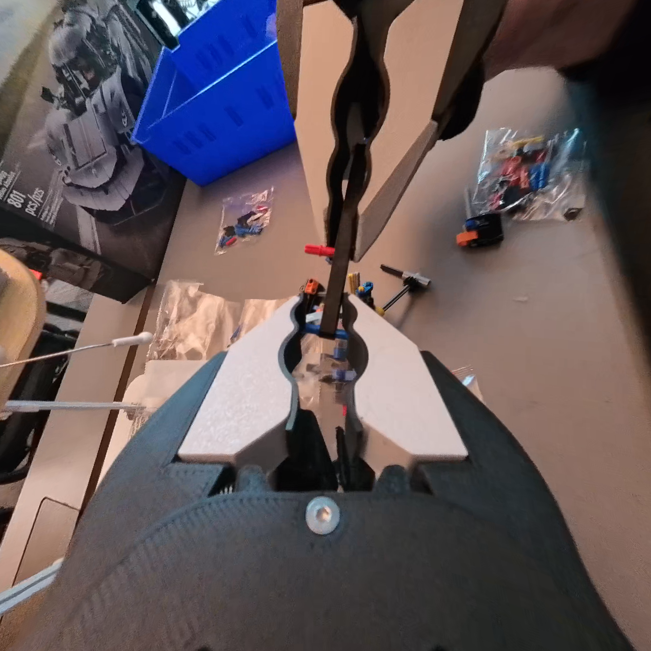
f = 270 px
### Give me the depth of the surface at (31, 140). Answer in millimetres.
301 millimetres

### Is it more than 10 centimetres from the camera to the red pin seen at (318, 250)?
yes

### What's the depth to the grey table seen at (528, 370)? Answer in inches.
7.2 inches

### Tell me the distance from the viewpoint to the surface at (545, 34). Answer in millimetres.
160 millimetres

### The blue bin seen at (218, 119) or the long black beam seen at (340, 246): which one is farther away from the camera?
the blue bin

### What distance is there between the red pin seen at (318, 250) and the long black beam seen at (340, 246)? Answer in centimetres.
1.1 centimetres

